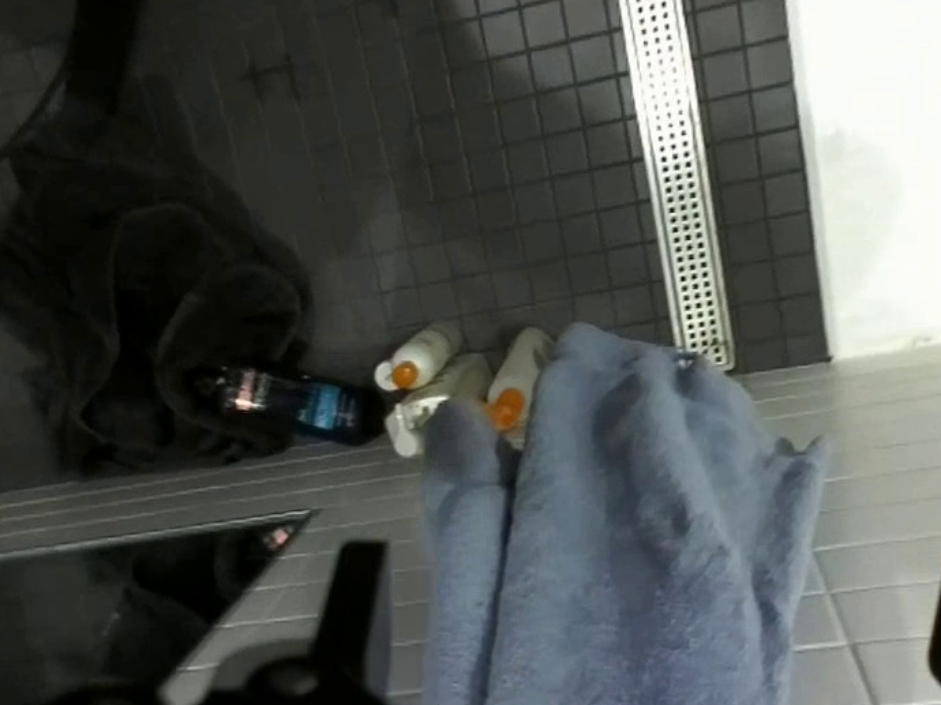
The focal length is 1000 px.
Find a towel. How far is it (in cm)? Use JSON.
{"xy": [623, 540], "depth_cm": 50.4}
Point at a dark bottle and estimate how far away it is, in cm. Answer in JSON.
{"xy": [333, 411], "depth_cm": 139.0}
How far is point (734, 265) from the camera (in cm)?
133.1
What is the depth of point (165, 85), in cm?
135.5
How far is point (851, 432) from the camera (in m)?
1.043
